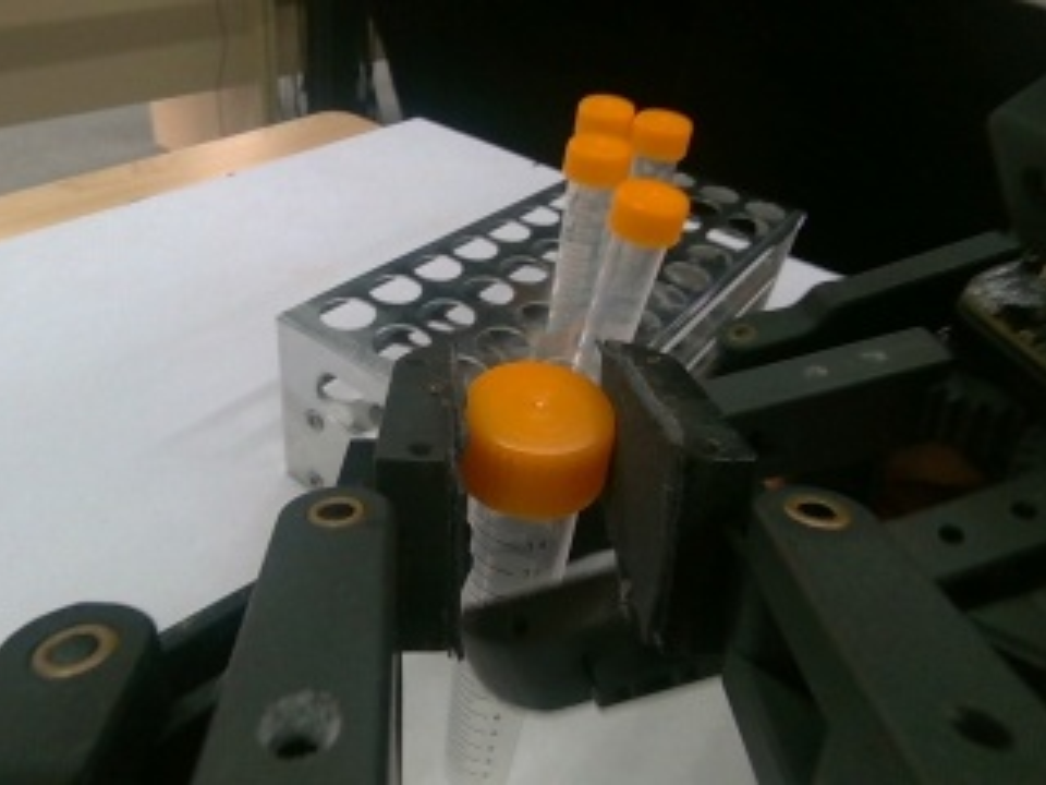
**Question:** The orange cap at pixel 540,420 — how wide is it in reality? Answer in a sentence.
**Answer:** To grasp the orange cap at pixel 540,420, the gripper must open about 0.019 m.

**Question:** What depth does the camera see the perforated metal rack at? Answer in a sentence.
**Answer:** Relative to the camera, the perforated metal rack sits at a depth of 0.252 m.

